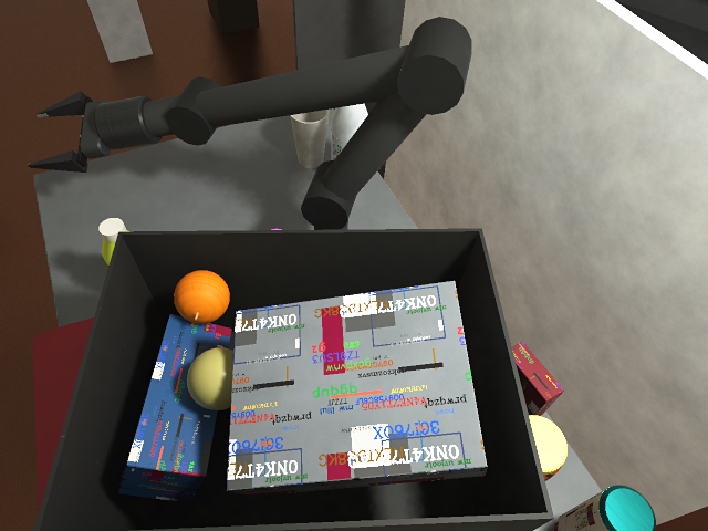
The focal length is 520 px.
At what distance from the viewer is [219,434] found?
2.160ft

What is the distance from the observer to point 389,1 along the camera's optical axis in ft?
4.475

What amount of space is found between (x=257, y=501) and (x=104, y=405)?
0.708ft

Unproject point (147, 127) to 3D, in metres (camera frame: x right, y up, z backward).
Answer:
(-0.289, 0.193, -0.735)

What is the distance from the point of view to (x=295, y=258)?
2.012 ft

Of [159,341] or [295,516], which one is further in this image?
[159,341]

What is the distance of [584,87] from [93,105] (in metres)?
0.680

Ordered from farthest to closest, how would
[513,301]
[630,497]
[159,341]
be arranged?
[513,301] → [159,341] → [630,497]

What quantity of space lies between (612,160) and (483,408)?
0.358 meters

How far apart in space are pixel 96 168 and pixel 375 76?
618 millimetres

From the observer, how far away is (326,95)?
0.583 m

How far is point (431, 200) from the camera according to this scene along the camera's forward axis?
1.160 meters

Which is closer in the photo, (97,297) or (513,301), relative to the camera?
(97,297)

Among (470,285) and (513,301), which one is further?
(513,301)

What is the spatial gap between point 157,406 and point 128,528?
17.2 centimetres

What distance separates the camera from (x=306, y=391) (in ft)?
1.512

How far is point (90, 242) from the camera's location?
0.832m

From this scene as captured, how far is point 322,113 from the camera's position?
2.971 feet

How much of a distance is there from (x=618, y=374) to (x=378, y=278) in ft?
1.376

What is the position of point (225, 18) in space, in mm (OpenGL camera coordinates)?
(-601, 1154, -2445)

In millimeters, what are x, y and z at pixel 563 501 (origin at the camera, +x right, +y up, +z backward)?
(252, -284, -631)

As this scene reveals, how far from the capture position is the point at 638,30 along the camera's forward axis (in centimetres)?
57.8

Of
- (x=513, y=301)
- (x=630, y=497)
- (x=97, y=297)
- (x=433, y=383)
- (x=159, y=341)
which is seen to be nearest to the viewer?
(x=433, y=383)
